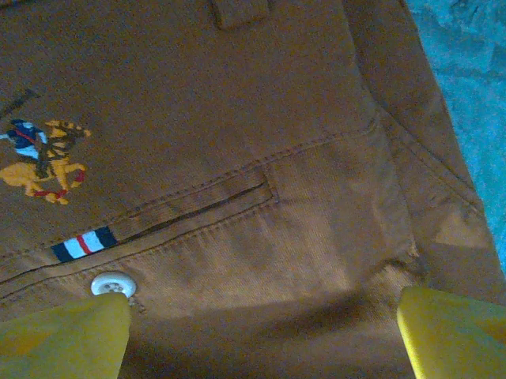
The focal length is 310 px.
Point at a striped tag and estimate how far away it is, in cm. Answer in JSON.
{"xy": [93, 241], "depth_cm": 12.8}
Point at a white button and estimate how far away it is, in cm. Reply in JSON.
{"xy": [115, 280], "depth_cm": 13.5}
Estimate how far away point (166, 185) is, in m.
0.124
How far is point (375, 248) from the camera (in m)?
0.153
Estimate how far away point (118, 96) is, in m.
0.115
